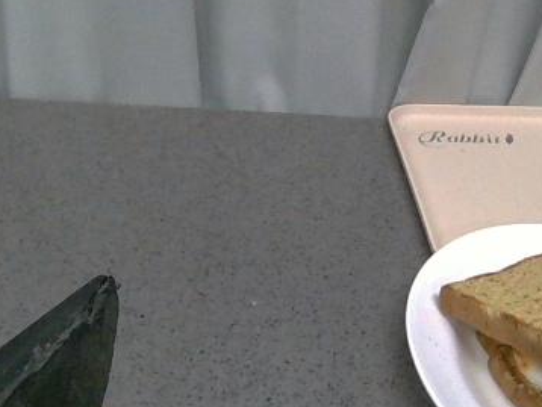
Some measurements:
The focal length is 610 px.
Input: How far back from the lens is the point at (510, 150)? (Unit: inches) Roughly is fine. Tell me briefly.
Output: From the lens, the point at (510, 150) is about 23 inches away.
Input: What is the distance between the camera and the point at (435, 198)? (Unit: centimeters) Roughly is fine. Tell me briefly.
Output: The depth of the point at (435, 198) is 52 centimeters.
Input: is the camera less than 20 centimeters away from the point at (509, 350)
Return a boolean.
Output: false
